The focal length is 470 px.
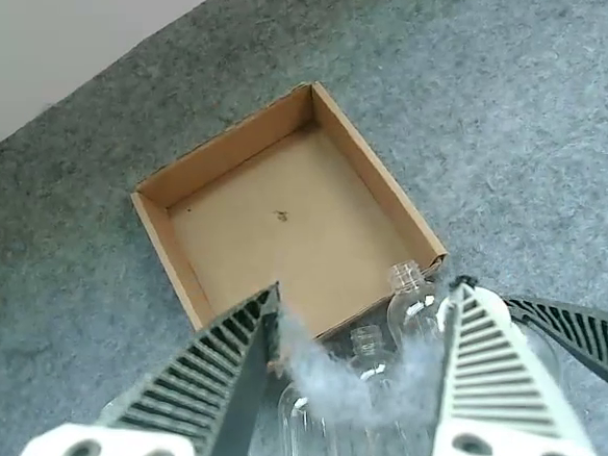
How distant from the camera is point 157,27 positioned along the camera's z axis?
1.375 feet

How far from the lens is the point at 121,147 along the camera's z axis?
38.7 centimetres

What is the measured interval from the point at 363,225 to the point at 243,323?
22.1 centimetres

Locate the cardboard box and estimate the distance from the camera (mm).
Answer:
(304,241), 335 mm

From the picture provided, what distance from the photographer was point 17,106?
396mm

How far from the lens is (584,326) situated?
0.16 meters

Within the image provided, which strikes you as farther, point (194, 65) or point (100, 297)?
point (194, 65)

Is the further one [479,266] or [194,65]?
[194,65]

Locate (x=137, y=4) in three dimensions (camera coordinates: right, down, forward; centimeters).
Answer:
(-13.9, -18.7, 39.2)

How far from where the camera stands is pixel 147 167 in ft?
1.24

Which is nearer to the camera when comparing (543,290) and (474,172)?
(543,290)

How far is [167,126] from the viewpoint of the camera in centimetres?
38.7

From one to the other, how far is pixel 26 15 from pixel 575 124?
40.4cm

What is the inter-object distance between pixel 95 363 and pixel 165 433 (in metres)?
0.28

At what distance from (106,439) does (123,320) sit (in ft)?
0.93

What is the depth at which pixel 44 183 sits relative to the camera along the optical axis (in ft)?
1.27

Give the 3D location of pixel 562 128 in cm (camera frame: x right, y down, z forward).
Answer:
(18.0, -6.9, 33.3)

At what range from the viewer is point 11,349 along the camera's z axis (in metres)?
0.34
